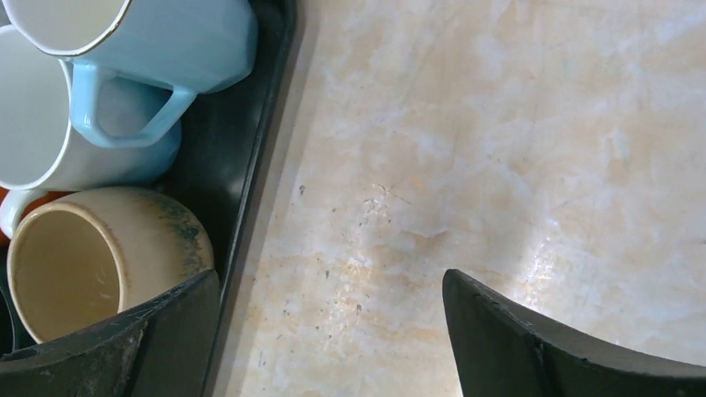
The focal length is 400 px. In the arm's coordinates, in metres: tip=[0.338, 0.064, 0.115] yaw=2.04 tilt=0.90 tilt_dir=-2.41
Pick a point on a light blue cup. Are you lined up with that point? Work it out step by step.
Light blue cup: at (173, 45)
Where the gripper would land if lowered straight down: (385, 256)
Gap right in the image ≈ -0.087 m
Gap up in the image ≈ 0.106 m
Image right, in the arm's axes = (cos(yaw), sin(yaw)) = (cos(2.04), sin(2.04)) = (-0.452, 0.892)
Image up, in the arm's axes = (-sin(yaw), cos(yaw)) = (-0.892, -0.452)
Move = gap right × image right + gap up × image up = -0.087 × (-0.452, 0.892) + 0.106 × (-0.892, -0.452) = (-0.055, -0.126) m
Goal = tip + move = (0.338, 0.064) + (-0.055, -0.126) = (0.283, -0.062) m
Distance to move = √((-0.055)² + (-0.126)²) = 0.137 m
Lined up (within 0.02 m)? 0.137 ≥ 0.02, so no
